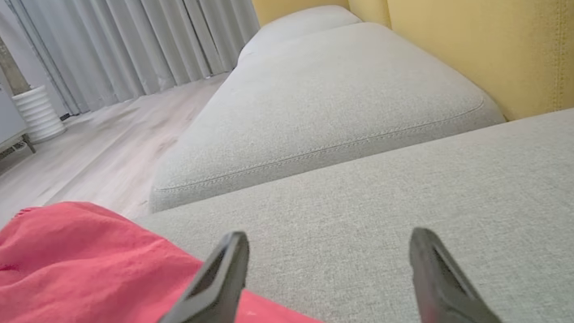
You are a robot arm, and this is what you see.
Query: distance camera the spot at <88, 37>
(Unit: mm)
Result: Roughly 3621 mm.
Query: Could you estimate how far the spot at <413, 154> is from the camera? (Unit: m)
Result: Roughly 0.403 m.
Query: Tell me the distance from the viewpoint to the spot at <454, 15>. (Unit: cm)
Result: Roughly 76.3 cm.
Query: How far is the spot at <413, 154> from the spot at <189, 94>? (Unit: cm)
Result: Roughly 292.2 cm.
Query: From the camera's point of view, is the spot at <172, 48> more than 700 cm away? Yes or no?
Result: No.
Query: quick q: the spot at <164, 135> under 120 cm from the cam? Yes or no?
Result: No.
